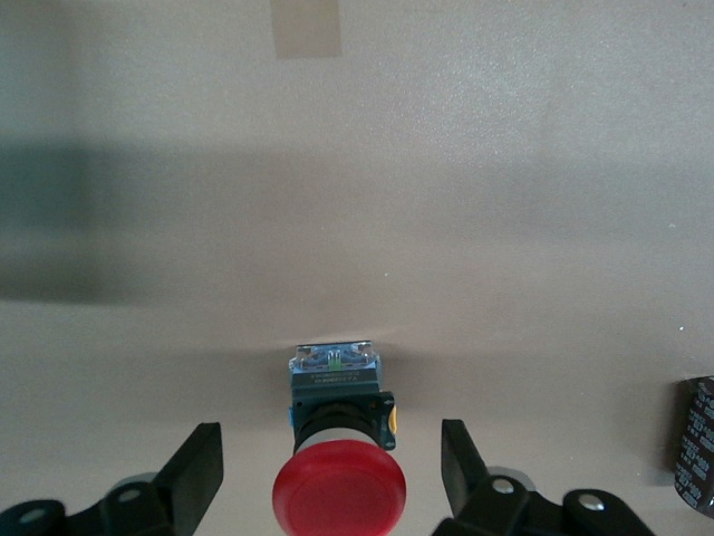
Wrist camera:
does the red button fall within 30 millimetres of gripper tips
No

